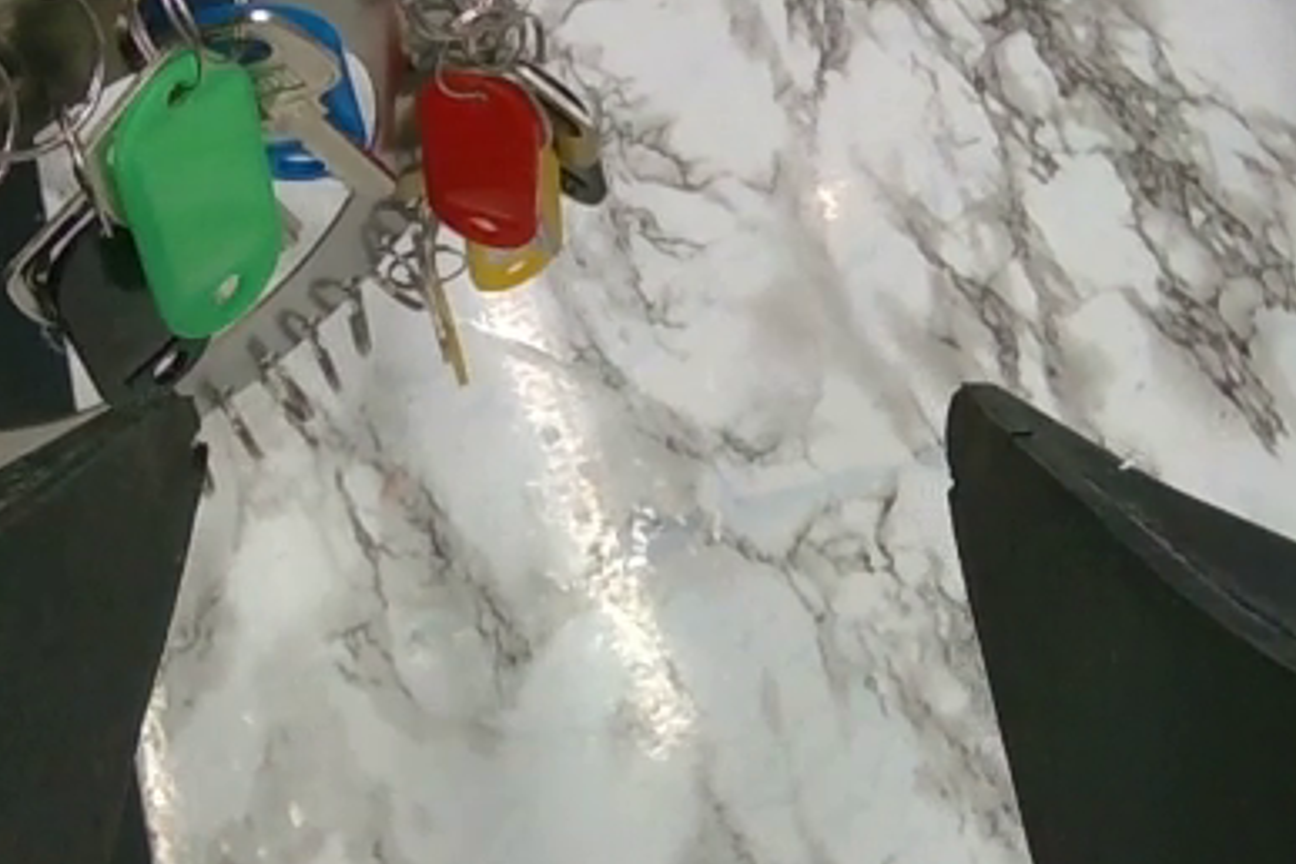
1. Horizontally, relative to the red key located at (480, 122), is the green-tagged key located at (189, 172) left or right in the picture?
left
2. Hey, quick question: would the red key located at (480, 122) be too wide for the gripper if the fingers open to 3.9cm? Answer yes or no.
no
